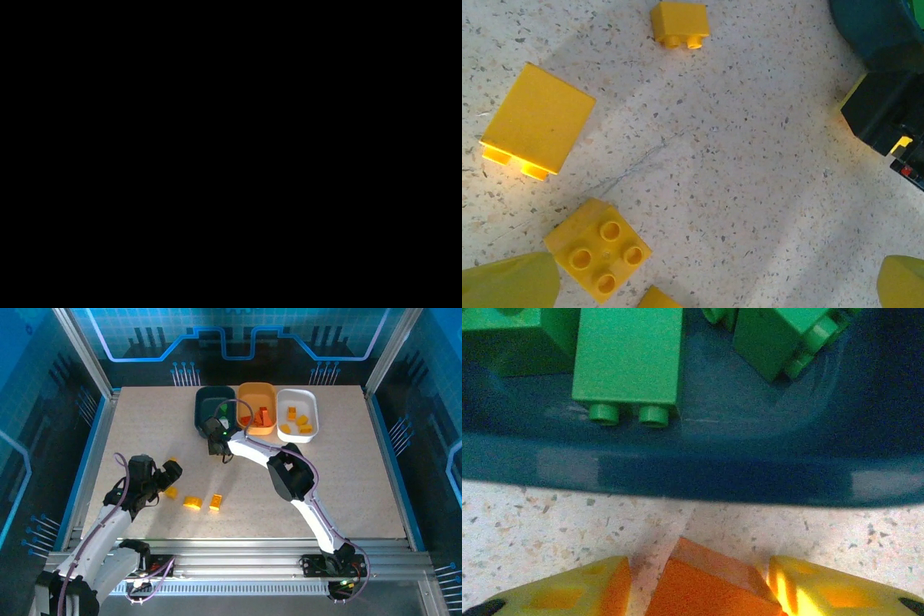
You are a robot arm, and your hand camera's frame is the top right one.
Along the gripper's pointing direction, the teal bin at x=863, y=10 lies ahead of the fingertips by 8.6 in.
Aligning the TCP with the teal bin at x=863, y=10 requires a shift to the right.
